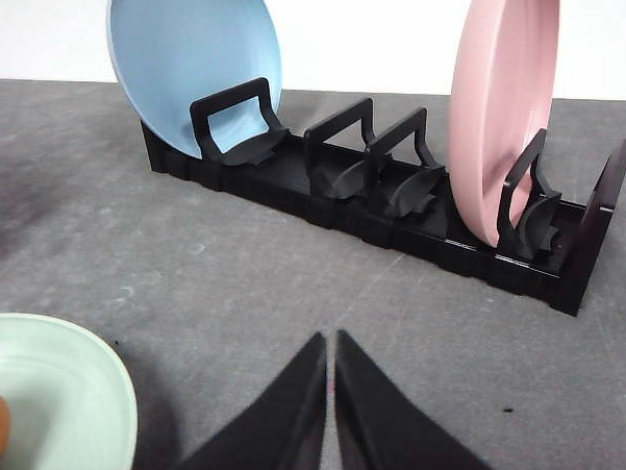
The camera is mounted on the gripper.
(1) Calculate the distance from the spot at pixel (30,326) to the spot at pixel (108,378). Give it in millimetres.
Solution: Roughly 62 mm in a straight line.
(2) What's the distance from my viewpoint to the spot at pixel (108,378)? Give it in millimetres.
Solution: 244 mm, roughly.
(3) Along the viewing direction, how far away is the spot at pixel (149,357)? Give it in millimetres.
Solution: It's roughly 278 mm from the lens.
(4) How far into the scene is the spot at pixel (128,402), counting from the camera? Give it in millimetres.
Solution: About 220 mm from the camera.
